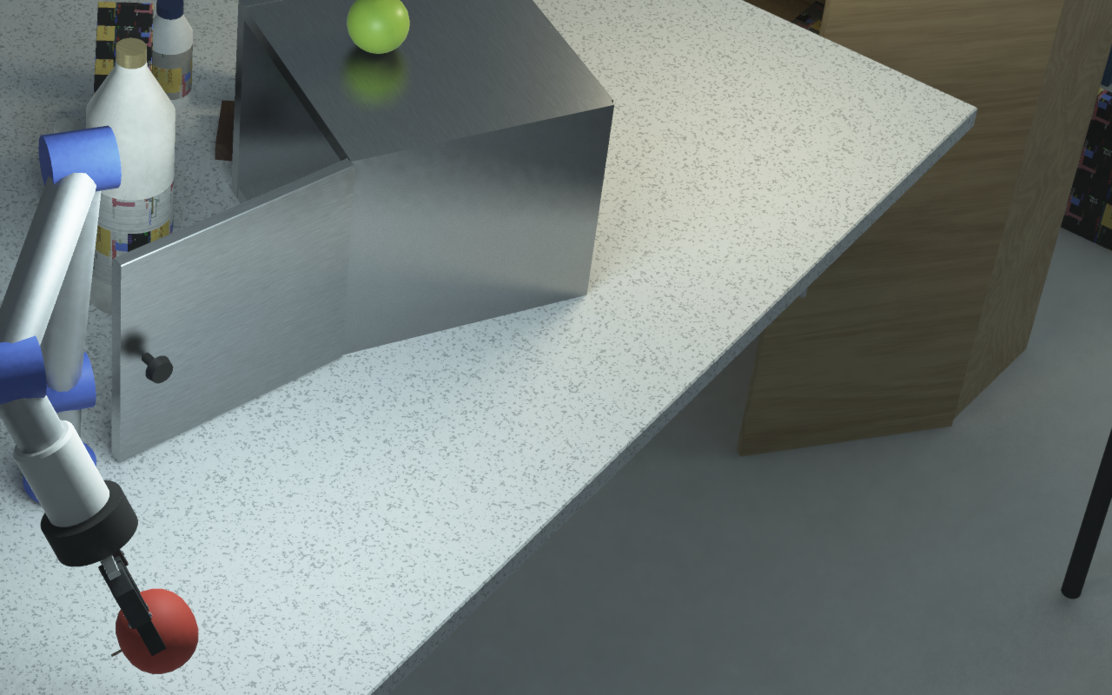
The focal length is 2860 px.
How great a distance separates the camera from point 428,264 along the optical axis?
9.608ft

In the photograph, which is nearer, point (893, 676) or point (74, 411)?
point (74, 411)

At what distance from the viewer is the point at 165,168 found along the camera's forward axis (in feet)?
9.393

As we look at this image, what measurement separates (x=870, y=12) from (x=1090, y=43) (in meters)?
0.440

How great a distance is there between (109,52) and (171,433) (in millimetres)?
421

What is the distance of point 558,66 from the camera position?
294.5 centimetres

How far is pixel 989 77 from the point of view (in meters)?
3.768

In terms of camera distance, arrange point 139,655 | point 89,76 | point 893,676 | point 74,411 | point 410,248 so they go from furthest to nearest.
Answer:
point 893,676 → point 89,76 → point 410,248 → point 74,411 → point 139,655

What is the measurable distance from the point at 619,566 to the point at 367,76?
1.208m

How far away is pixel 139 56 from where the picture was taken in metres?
2.788

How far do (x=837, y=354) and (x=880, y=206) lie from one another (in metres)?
0.793

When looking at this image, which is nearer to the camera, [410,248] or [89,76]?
[410,248]

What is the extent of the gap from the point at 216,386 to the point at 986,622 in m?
1.462

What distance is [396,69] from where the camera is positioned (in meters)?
2.913

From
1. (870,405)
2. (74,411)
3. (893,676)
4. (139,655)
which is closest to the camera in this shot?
(139,655)

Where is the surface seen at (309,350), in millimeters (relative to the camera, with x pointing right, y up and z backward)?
(-250, -3, -2905)

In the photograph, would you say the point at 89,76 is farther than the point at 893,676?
No

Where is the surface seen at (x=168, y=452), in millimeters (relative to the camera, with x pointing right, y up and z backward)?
(-381, -103, -2820)

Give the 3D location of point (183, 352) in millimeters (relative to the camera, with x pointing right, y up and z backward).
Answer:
(-360, -5, -2769)

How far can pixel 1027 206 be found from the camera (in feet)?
13.219

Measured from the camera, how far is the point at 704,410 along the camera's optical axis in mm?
4183

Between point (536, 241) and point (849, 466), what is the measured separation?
4.126ft

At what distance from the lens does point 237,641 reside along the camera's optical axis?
2.641 m
